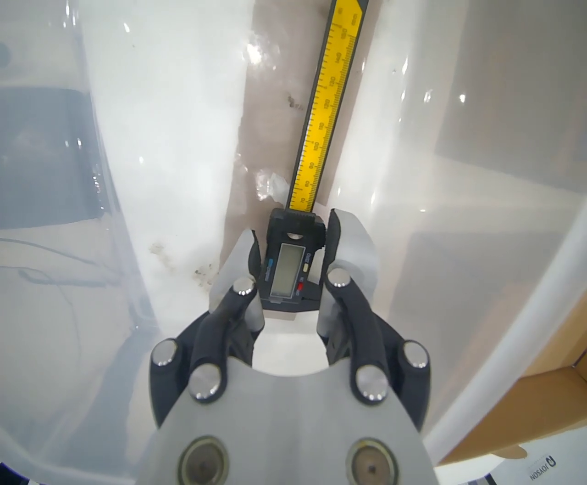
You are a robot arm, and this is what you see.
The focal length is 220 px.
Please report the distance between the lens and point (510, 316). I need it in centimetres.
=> I'd say 8.5 cm.
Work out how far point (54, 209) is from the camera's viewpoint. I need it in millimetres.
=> About 125 mm from the camera.
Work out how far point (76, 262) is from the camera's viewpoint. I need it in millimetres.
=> Looks like 142 mm.
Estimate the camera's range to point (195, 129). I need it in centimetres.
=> I'd say 11.4 cm.
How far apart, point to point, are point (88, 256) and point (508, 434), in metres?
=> That's roughly 0.416 m.
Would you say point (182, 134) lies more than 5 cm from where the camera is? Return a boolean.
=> True
